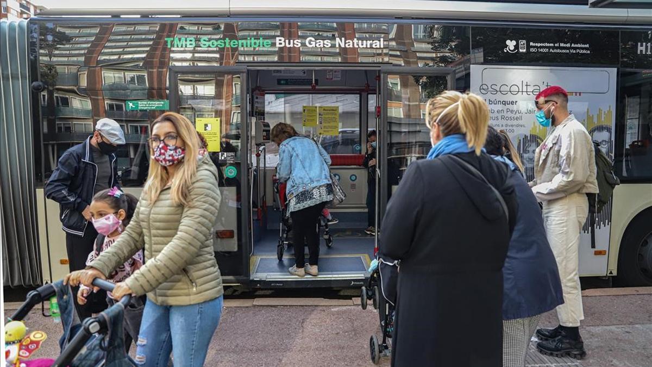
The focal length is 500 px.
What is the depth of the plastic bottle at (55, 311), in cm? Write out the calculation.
Opposite edges: (51, 297), (57, 323)
Real span ≈ 12.6 cm
Apparent span = √((57 − 51)² + (323 − 297)²) = 27 px
Depth = focal length × real span ÷ apparent span = 500 × 12.6 ÷ 27 = 233.3 cm
